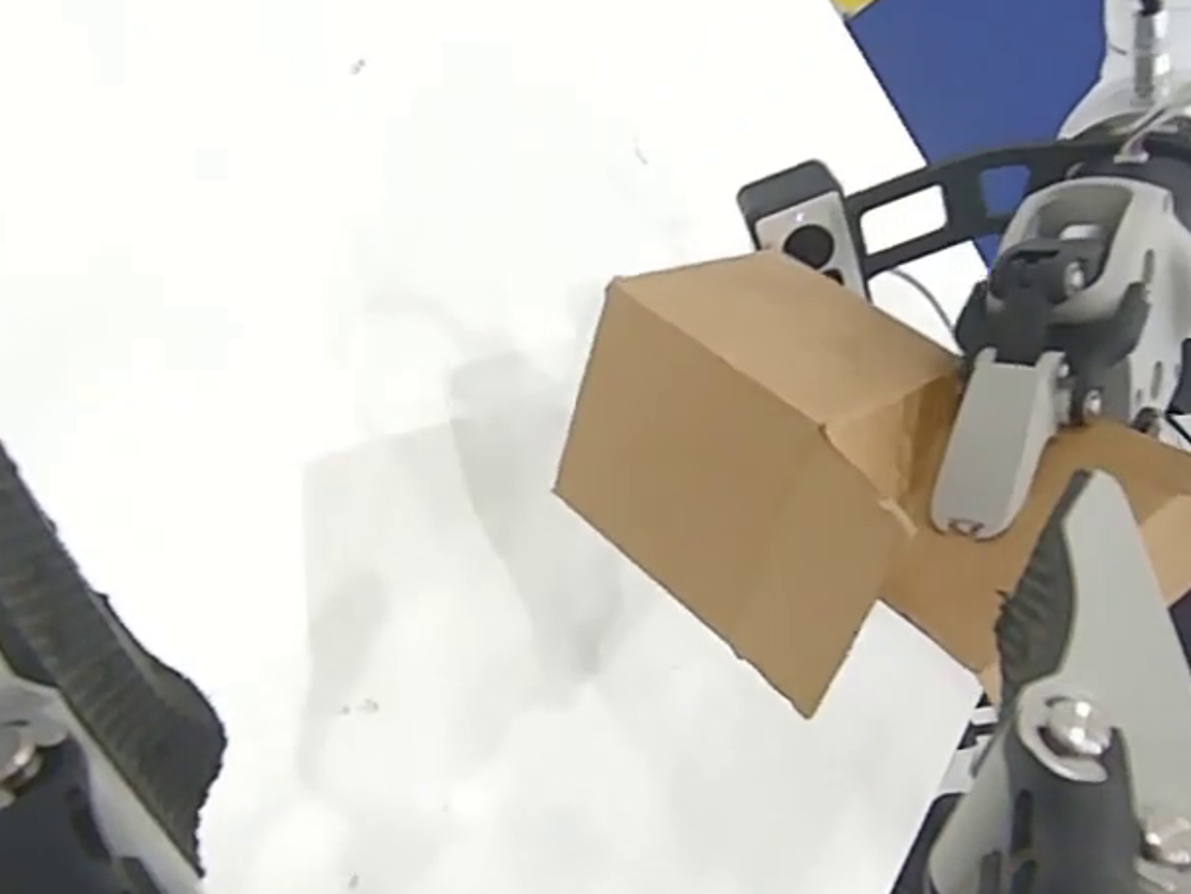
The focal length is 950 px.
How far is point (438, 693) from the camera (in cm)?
33.4
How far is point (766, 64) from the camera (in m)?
0.605
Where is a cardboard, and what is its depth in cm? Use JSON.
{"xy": [758, 436], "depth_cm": 24.7}
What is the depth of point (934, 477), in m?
0.248
